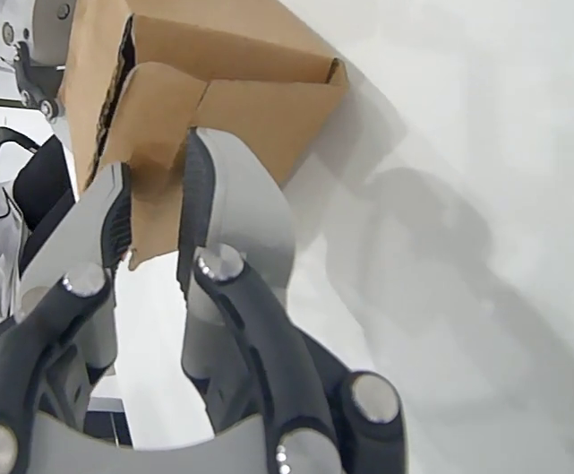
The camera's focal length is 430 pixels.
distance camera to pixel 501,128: 0.126 metres
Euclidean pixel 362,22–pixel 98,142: 0.102 metres
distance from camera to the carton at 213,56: 0.123 metres
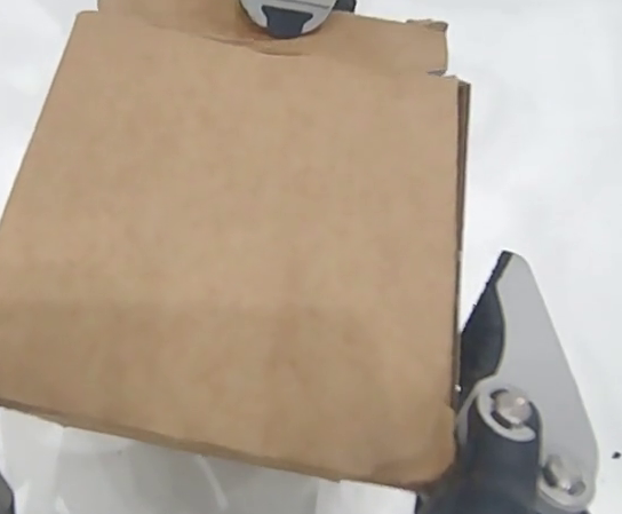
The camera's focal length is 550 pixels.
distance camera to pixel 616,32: 0.247 metres
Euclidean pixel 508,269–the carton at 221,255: 0.059 metres
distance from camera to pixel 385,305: 0.099 metres
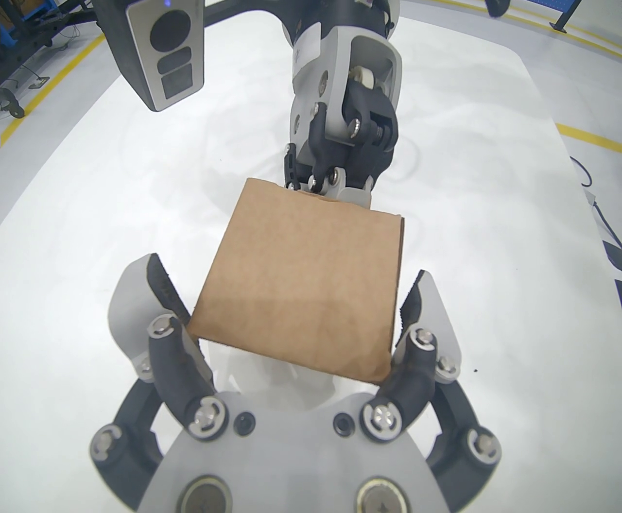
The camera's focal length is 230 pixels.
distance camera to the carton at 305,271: 0.100 metres
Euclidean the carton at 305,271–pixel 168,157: 0.214 metres
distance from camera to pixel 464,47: 0.362 metres
